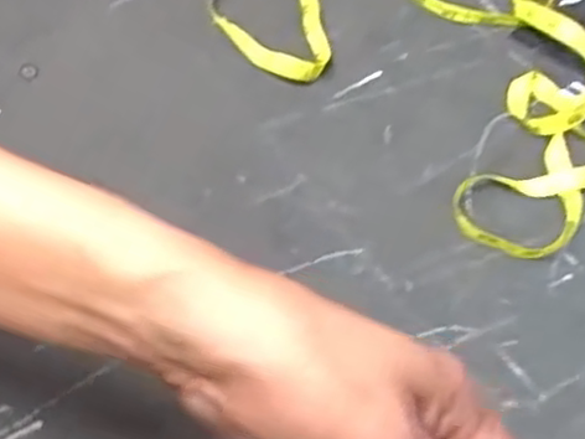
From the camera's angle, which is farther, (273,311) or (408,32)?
(408,32)

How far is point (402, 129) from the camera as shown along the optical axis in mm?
515

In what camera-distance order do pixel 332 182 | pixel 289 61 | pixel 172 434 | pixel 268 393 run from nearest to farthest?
1. pixel 268 393
2. pixel 172 434
3. pixel 332 182
4. pixel 289 61

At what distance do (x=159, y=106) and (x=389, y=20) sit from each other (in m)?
0.168

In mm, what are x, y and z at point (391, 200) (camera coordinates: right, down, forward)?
(57, -11, 488)

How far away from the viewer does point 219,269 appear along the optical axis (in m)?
0.273

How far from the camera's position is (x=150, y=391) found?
16.25 inches

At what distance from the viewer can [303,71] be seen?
21.17 inches

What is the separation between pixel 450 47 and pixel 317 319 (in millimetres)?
349

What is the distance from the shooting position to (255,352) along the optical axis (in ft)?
0.844

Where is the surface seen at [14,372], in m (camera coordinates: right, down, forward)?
(-0.142, 0.078, 0.423)

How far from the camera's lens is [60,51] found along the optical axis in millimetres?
579

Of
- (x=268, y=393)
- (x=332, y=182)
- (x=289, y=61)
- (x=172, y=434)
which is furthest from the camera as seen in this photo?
(x=289, y=61)

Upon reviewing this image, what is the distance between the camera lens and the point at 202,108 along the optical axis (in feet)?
1.770

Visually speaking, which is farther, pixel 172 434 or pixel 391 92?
pixel 391 92

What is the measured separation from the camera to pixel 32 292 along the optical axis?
0.931 feet

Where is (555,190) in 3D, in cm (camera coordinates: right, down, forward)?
(15.0, -1.7, 48.4)

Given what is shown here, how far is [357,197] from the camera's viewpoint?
0.487 metres

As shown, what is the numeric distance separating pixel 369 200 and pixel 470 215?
0.057m

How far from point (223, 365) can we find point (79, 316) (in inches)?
2.21

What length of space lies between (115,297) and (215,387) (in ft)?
0.144

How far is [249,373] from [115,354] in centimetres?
5.5
